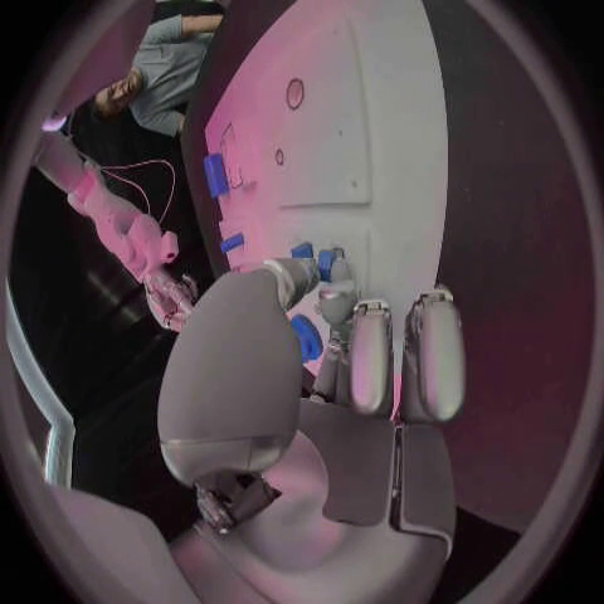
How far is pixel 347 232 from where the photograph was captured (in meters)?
0.130

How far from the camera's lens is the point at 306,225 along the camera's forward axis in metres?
0.161

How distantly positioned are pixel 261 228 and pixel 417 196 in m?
0.194

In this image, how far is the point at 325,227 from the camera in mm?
145

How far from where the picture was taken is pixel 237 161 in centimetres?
17.8

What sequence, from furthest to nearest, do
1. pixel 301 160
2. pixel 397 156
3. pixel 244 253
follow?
pixel 244 253, pixel 301 160, pixel 397 156

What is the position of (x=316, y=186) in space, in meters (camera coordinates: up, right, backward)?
(0.076, 0.010, -0.129)

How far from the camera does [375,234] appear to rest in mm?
117

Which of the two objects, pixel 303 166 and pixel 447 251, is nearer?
pixel 447 251

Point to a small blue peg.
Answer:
(330, 263)

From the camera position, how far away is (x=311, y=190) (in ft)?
0.441

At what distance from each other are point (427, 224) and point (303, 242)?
0.113 meters

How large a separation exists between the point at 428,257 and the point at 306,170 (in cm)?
10.9

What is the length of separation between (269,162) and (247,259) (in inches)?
6.39

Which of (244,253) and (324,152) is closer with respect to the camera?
(324,152)

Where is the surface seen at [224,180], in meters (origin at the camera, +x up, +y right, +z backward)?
(0.164, -0.135, -0.244)

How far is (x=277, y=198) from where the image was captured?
0.555 feet

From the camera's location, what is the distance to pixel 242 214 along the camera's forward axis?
25.2 cm
